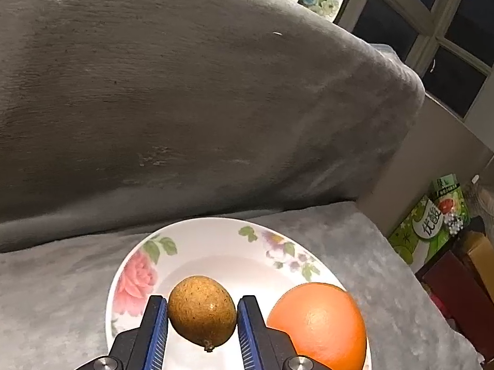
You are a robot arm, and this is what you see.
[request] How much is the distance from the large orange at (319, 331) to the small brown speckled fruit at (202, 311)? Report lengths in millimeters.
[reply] 80 mm
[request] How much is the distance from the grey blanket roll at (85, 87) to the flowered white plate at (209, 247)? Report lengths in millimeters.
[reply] 137 mm
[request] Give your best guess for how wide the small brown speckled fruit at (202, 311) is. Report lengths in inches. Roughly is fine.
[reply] 1 in
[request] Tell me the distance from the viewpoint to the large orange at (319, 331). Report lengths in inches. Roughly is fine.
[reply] 6 in
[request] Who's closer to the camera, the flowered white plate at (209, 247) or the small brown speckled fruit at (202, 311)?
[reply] the small brown speckled fruit
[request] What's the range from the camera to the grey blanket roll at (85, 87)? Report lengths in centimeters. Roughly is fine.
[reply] 15 cm
